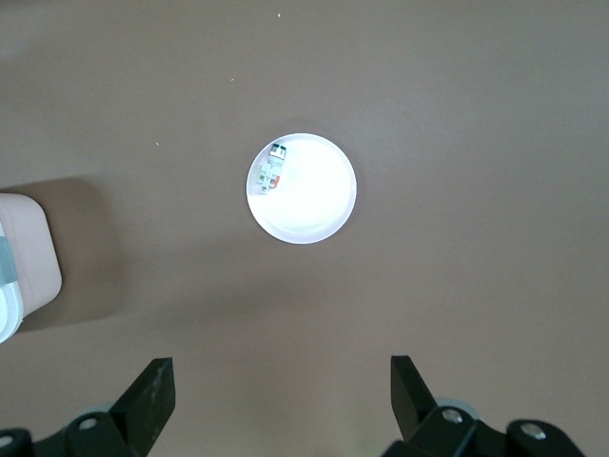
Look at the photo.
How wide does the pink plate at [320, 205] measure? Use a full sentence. Width-wise, the pink plate at [320, 205] comes in at 18.4 cm.
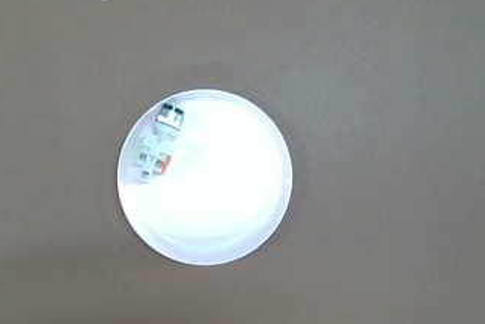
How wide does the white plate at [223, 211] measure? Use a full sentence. Width-wise, the white plate at [223, 211] comes in at 18.6 cm.
